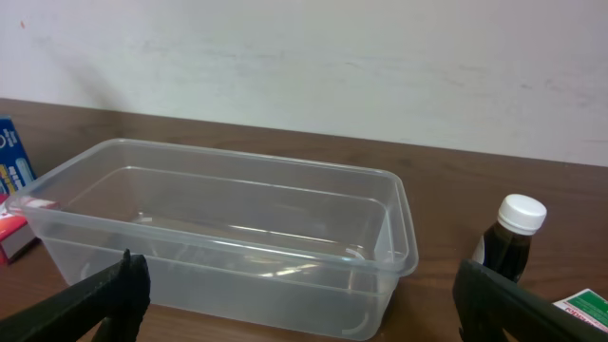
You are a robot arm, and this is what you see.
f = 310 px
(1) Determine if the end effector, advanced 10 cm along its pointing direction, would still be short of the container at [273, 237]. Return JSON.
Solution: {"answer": true}
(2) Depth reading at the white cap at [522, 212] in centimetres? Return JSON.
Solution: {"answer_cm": 23.8}
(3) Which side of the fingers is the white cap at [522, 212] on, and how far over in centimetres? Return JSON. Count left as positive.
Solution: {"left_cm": -17.2}
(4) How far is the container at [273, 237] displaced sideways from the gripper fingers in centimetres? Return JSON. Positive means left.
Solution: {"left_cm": 3.4}
